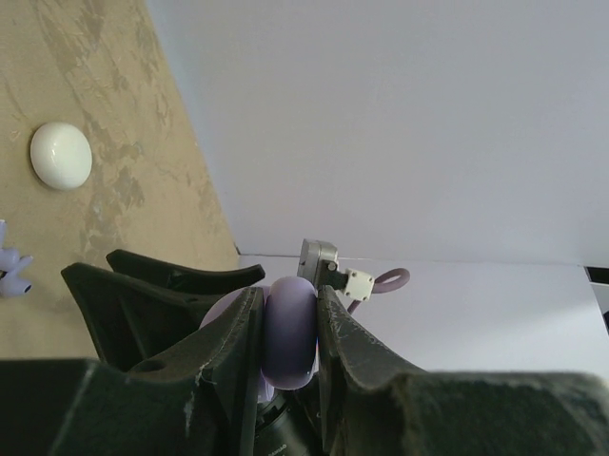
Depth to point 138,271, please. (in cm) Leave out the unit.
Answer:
28.3
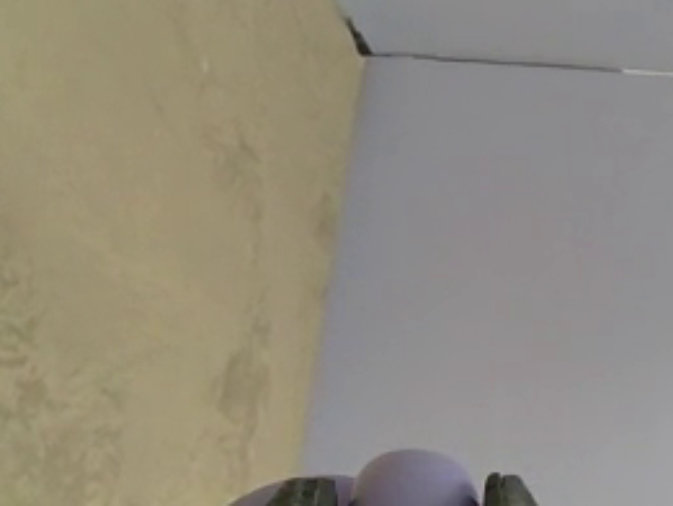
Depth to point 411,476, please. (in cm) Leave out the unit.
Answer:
13.7
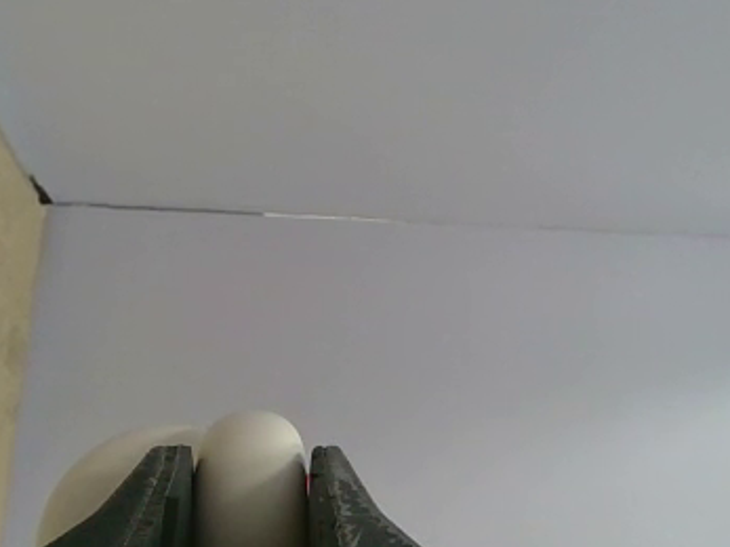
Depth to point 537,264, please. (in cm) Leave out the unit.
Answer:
88.6
